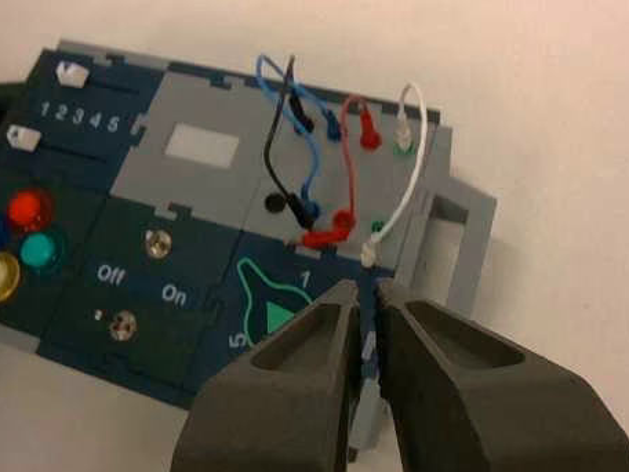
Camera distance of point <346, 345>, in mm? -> 100 mm
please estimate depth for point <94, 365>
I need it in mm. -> 362 mm
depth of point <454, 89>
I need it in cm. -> 47.1 cm
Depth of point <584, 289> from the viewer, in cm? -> 40.3 cm
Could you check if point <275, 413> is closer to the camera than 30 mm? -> No
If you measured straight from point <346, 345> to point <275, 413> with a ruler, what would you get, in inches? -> 1.0 in
